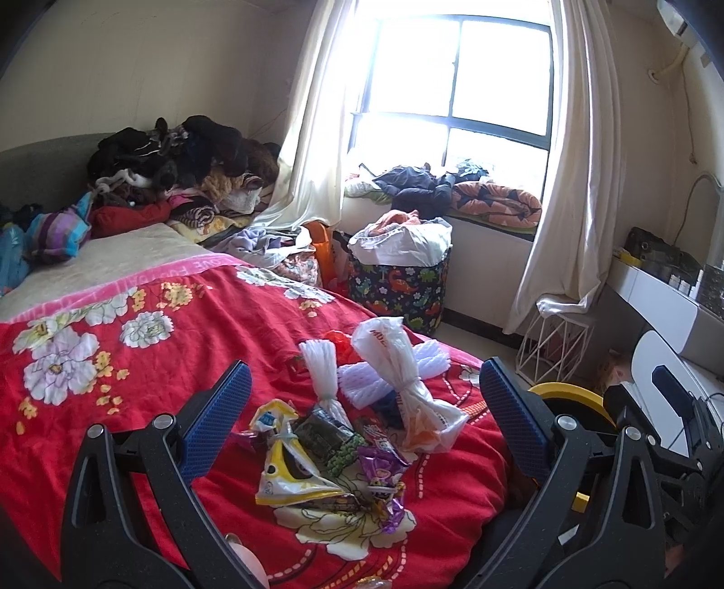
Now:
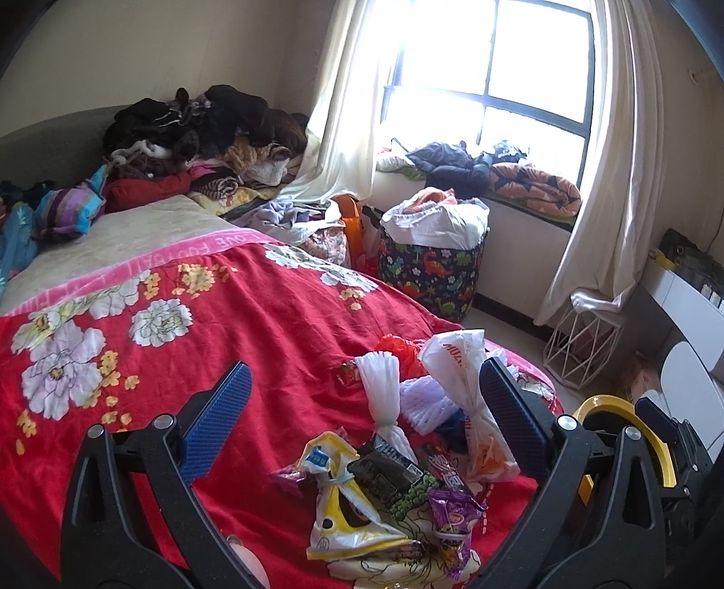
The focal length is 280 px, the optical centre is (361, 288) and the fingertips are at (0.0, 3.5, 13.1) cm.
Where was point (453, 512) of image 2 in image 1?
[381, 469]
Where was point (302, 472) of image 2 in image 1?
[254, 431]
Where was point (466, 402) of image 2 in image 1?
[394, 378]
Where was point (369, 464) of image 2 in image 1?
[309, 427]
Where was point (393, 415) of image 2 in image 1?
[332, 391]
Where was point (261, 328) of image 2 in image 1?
[230, 332]
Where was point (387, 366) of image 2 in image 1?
[324, 349]
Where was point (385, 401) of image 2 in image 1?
[324, 379]
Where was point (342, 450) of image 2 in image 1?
[286, 412]
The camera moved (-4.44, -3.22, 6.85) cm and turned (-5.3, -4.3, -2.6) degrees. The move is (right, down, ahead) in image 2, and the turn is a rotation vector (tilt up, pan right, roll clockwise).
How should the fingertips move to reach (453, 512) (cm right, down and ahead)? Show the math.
In image 1: (381, 469)
Lens distortion: too large to triangulate
Depth by eye ≈ 15.5 cm
Right of the camera ≈ 7.2 cm
Down from the camera ≈ 17.3 cm
Offset = (right, down, depth) − fingertips = (7.2, 17.3, 15.5) − (0.0, 3.5, 13.1) = (7.2, 13.8, 2.4) cm
Is that point where the fingertips would close? no
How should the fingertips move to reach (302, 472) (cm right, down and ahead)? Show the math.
In image 1: (254, 431)
Lens distortion: too large to triangulate
Depth by eye ≈ 18.0 cm
Right of the camera ≈ -4.6 cm
Down from the camera ≈ 14.3 cm
Offset = (right, down, depth) − fingertips = (-4.6, 14.3, 18.0) − (0.0, 3.5, 13.1) = (-4.6, 10.8, 4.9) cm
Is that point where the fingertips would close? no
